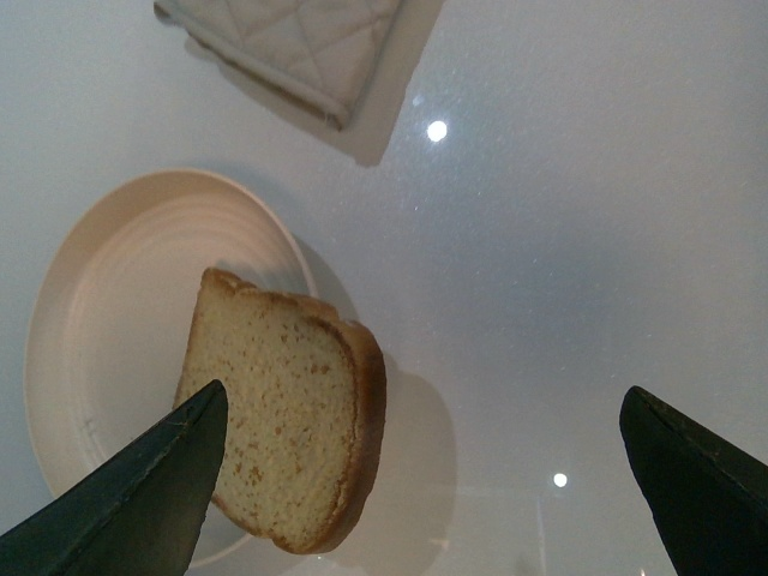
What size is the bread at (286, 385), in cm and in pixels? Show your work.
Physical size ~ 10.6 cm
Endpoints: (254, 534), (306, 296)
Size in the image = sqrt((306 - 254)**2 + (534 - 296)**2) = 244 px
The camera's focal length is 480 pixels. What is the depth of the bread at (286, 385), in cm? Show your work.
Depth = focal length * physical size / size in the image = 480 * 10.6 / 244 = 20.9 cm
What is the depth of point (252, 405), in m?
0.222
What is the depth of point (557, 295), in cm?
23.3
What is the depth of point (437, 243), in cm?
25.6
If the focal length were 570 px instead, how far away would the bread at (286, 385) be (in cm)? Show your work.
Depth = focal length * physical size / size in the image = 570 * 10.6 / 244 = 24.8 cm
